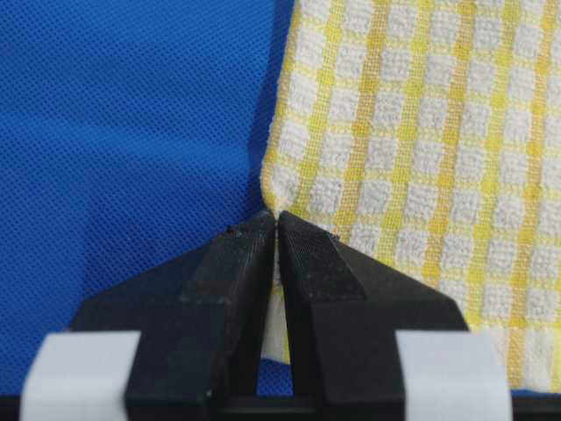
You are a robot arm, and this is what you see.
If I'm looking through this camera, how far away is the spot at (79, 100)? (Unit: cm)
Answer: About 16.2 cm.
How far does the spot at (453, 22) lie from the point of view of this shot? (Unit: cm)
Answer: About 16.9 cm.
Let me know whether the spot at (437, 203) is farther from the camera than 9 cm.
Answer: Yes.
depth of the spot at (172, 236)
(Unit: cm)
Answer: About 16.0 cm.
